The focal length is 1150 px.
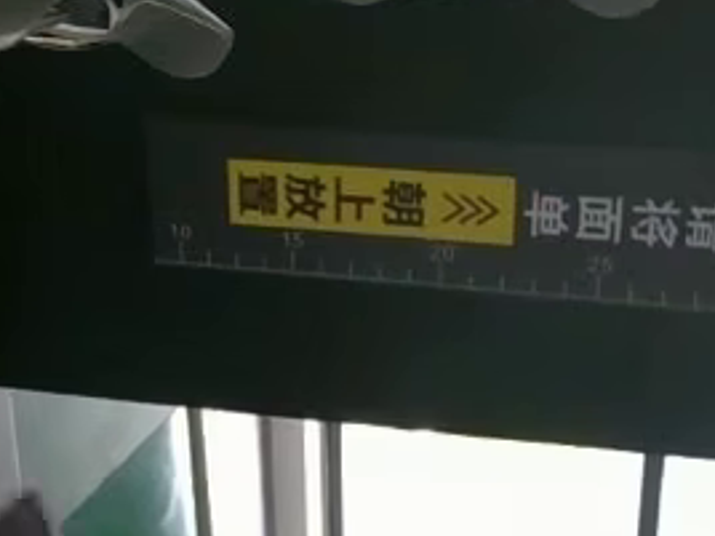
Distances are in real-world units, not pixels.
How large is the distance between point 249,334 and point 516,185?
98mm

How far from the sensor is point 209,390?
0.377m

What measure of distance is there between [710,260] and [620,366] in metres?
0.042

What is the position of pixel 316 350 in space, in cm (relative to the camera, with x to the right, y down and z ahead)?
(-1.3, 2.6, 36.4)

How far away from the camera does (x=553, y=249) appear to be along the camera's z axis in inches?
13.38

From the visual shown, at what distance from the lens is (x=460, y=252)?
0.346 m

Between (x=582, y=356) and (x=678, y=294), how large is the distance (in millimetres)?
34

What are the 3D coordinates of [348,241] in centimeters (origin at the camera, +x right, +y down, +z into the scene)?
(-0.3, -0.8, 35.2)

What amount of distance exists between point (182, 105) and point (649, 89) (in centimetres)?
13.9

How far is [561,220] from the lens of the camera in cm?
33.7

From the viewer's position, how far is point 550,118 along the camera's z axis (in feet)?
1.083

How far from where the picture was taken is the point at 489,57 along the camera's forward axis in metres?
0.330

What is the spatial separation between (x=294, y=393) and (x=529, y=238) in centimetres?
9.1

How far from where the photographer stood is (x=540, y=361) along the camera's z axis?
13.78 inches

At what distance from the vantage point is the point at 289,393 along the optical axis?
0.371m

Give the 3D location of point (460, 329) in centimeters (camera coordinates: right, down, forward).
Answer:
(3.1, 1.9, 35.3)

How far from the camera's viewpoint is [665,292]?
0.337 m

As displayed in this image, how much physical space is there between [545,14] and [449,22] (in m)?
0.027
